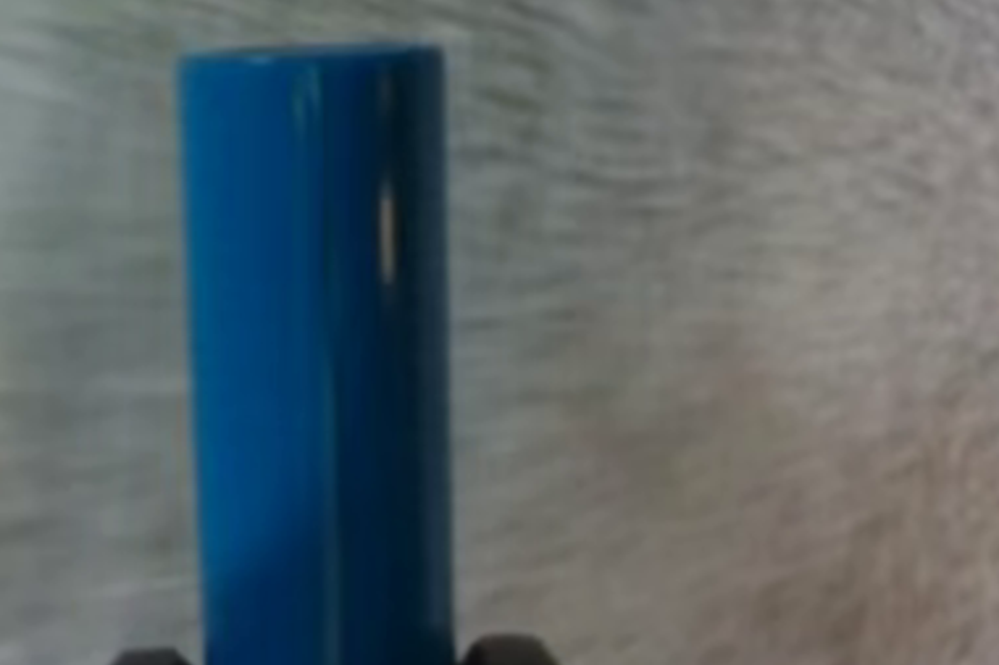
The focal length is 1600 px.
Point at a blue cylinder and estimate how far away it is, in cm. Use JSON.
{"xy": [311, 148], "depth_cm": 8.3}
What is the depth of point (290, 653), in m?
0.09
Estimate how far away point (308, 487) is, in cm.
8.6
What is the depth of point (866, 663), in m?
0.15
